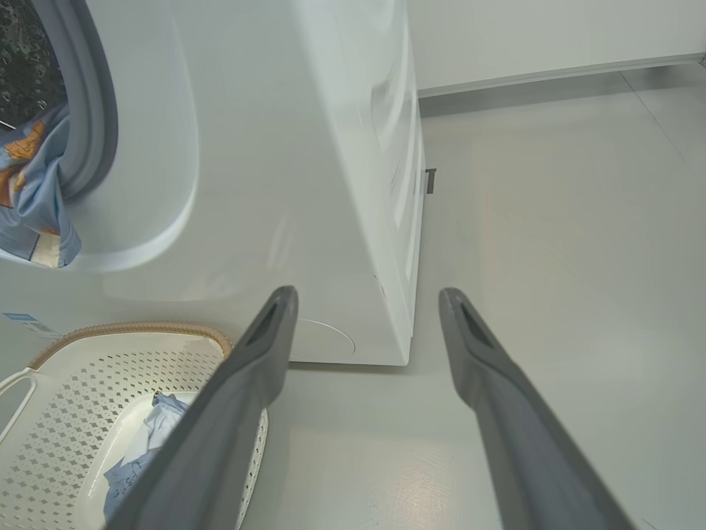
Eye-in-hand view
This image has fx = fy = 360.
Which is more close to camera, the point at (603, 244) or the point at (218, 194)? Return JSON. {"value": "point at (218, 194)"}
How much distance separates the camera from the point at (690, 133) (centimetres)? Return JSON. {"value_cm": 62.1}
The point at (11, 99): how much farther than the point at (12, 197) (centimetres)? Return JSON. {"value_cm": 15.7}
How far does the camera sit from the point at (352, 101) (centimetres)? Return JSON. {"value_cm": 24.4}
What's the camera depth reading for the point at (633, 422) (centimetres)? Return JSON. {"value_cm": 35.8}
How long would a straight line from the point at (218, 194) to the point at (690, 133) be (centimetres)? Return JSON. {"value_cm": 80.8}
